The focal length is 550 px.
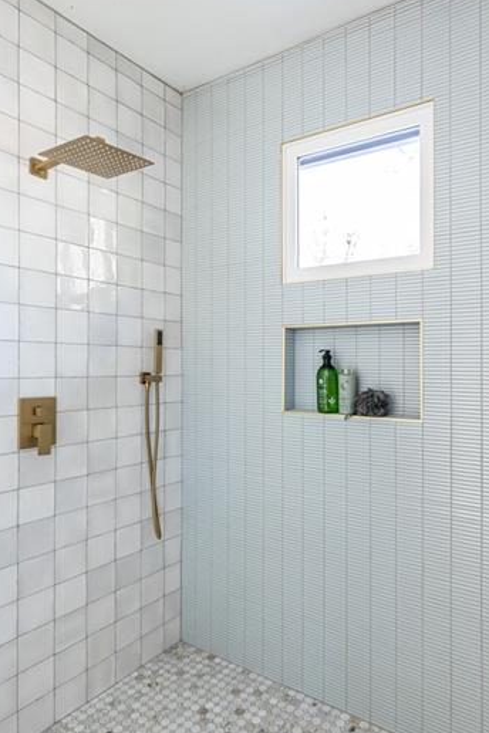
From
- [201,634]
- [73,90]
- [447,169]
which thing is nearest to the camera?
[447,169]

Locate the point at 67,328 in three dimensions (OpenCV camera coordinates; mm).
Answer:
(-631, -141, 2010)

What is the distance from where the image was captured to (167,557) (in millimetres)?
2471

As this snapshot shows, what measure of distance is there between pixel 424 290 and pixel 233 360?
859 mm

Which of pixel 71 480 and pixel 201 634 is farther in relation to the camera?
pixel 201 634

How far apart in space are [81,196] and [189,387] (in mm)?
914

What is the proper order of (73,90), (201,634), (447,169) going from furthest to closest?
(201,634) > (73,90) > (447,169)

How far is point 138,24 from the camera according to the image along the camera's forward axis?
1.98 meters

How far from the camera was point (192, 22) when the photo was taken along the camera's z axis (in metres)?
1.94

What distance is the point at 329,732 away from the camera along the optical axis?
192cm

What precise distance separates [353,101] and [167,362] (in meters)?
1.31

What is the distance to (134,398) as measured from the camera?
7.51 feet

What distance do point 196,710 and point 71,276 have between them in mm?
1612

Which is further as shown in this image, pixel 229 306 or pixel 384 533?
pixel 229 306

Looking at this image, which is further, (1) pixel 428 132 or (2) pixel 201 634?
(2) pixel 201 634

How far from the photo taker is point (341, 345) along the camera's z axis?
2.06 meters

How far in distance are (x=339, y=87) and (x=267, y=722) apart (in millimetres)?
2273

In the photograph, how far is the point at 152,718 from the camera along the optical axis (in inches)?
80.1

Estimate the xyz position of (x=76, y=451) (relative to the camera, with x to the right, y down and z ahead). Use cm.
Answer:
(-61, 30, 207)

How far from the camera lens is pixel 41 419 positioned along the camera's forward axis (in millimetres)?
1897

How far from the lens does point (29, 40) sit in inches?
72.4

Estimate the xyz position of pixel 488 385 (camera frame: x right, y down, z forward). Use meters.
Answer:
(0.75, 0.06, 1.64)

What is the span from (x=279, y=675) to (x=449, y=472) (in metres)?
1.10
